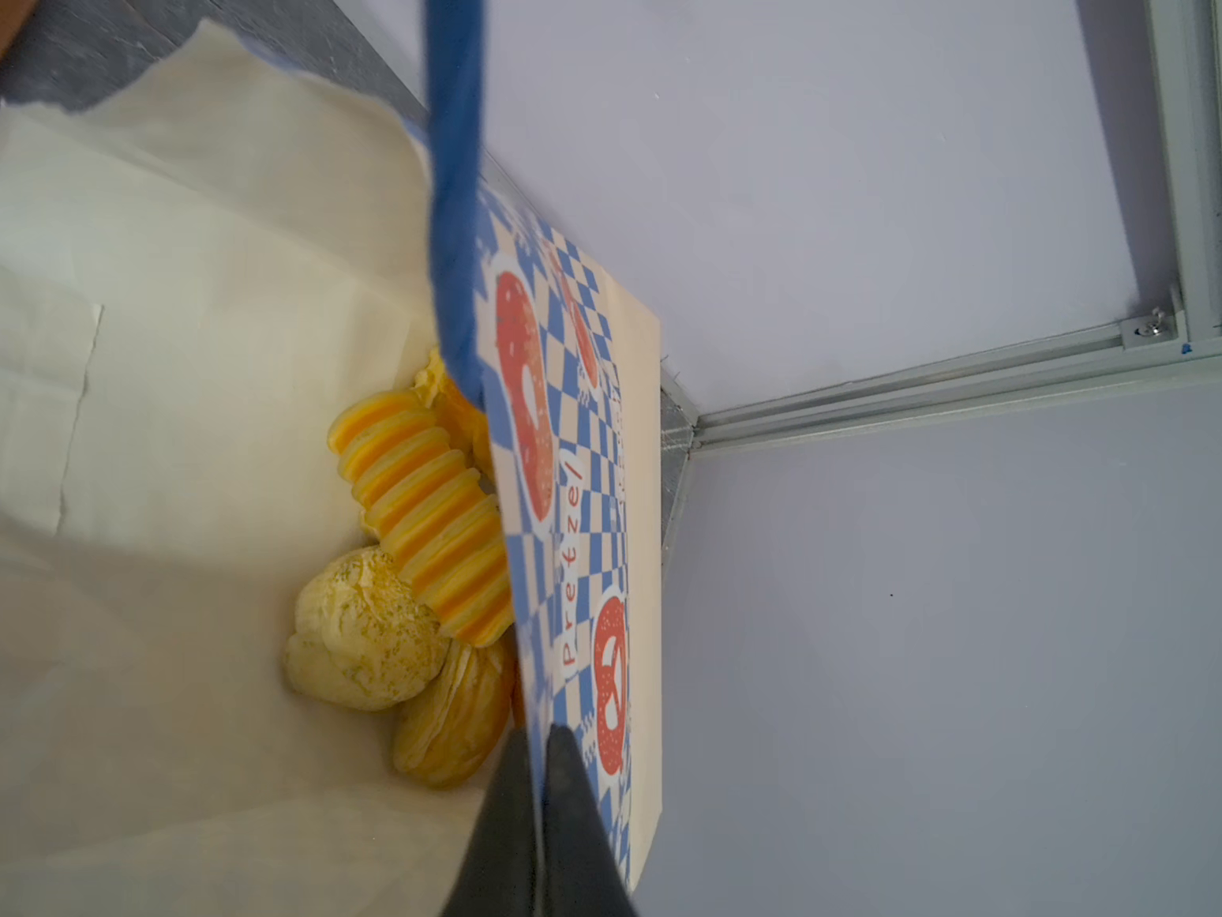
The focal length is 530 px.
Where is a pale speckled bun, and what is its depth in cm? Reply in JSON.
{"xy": [364, 644], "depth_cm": 27.5}
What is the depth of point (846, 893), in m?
0.361
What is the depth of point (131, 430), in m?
0.251
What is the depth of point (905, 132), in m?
0.355
